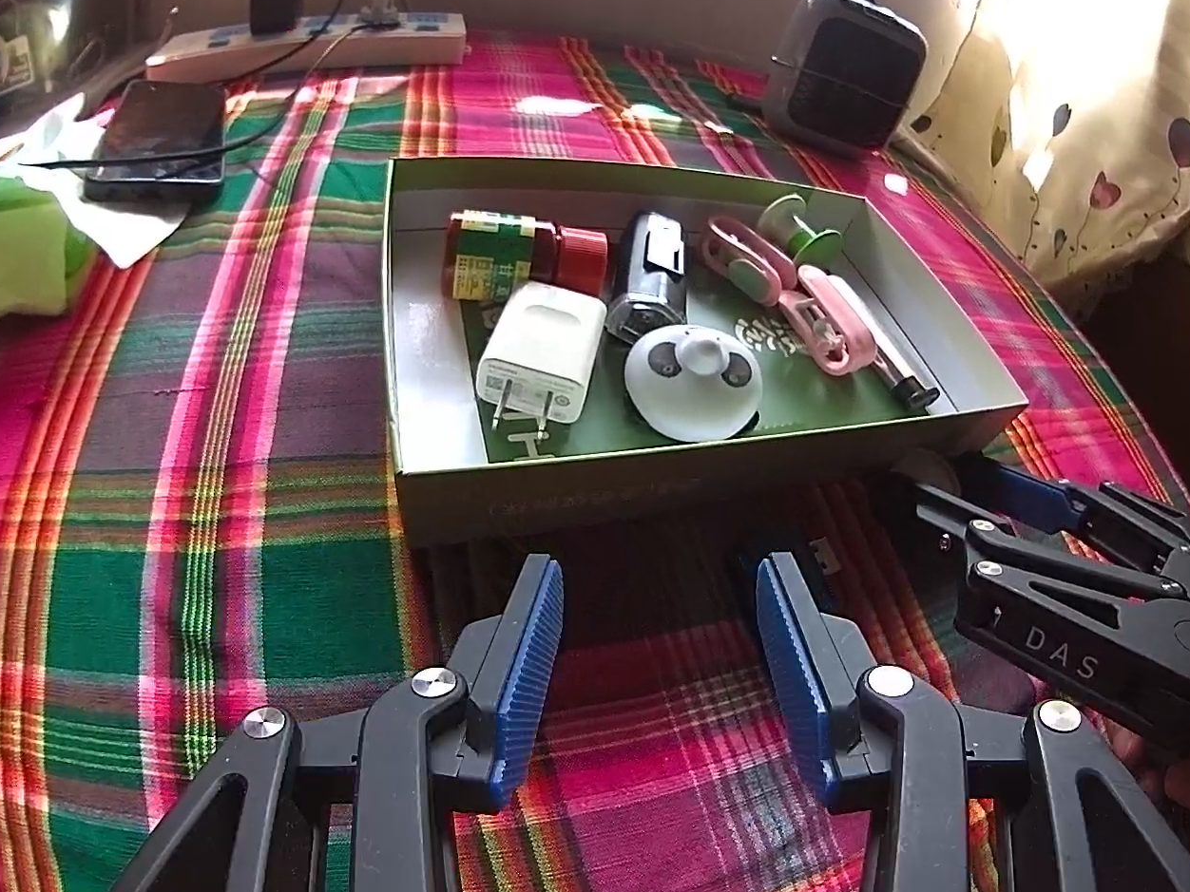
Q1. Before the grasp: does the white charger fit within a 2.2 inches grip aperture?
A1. Yes

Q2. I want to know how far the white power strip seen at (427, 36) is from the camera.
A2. 13 inches

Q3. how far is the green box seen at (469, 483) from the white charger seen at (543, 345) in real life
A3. 2 inches

